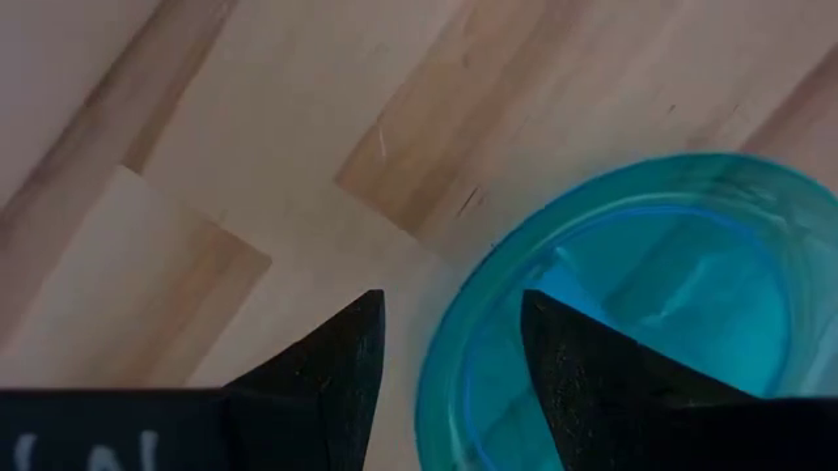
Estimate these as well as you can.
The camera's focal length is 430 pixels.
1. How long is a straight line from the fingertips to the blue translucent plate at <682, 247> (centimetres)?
Approx. 7.9 centimetres.
